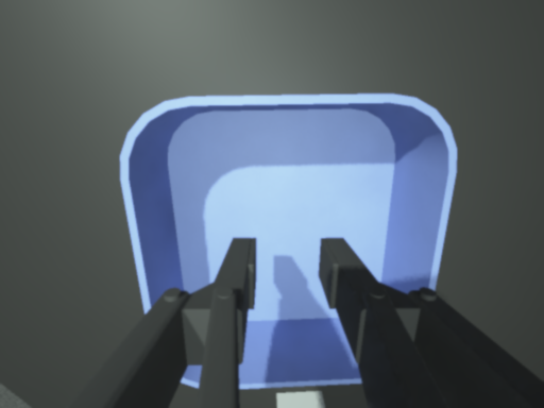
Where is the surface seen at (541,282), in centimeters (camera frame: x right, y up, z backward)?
(19.6, -5.7, -19.6)

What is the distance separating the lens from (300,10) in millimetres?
141

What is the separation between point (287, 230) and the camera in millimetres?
173

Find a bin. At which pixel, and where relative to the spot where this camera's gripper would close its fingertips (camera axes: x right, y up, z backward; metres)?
(288, 210), offset (0.003, 0.020, -0.044)

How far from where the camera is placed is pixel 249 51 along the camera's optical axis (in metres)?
0.146

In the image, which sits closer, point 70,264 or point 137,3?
point 137,3

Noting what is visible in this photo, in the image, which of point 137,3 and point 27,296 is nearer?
point 137,3

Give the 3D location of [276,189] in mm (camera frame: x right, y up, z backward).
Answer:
(3, 9, -166)

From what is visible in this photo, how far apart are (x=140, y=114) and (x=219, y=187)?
0.197 feet

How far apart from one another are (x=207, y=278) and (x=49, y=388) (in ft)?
0.522

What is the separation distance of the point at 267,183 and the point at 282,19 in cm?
8.8

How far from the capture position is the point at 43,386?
8.12 inches

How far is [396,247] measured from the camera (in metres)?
0.164

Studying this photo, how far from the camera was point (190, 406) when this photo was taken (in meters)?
0.218

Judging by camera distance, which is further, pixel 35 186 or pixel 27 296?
pixel 27 296

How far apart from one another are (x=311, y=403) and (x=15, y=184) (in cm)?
25.3

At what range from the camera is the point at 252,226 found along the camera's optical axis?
6.77 inches

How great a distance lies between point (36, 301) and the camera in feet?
0.607
